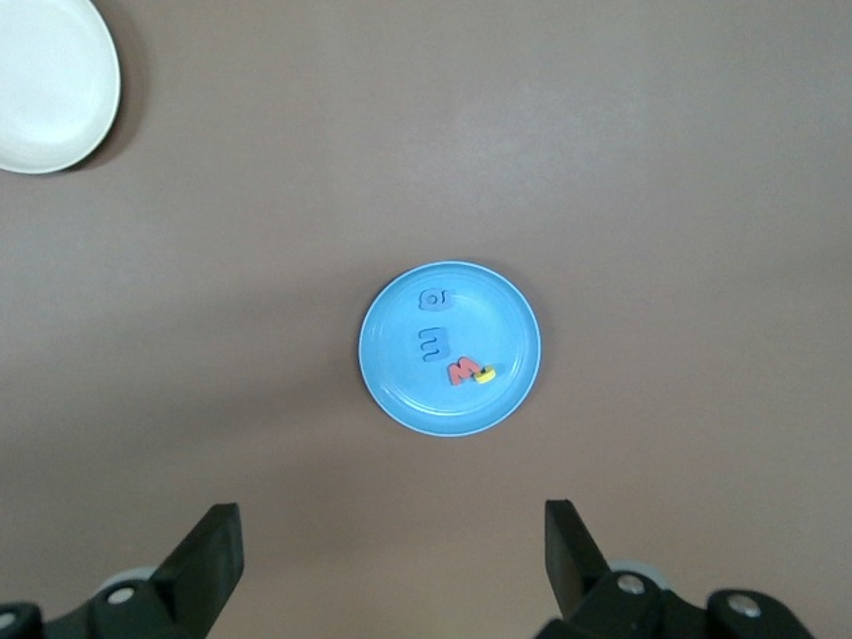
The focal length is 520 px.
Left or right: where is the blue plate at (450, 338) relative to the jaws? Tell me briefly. For the blue plate at (450, 338), it's right.
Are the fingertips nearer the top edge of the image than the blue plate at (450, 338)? No.
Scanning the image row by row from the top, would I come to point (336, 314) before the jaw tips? Yes.
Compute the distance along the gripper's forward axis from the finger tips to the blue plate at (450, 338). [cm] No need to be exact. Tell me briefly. Still 42 centimeters.
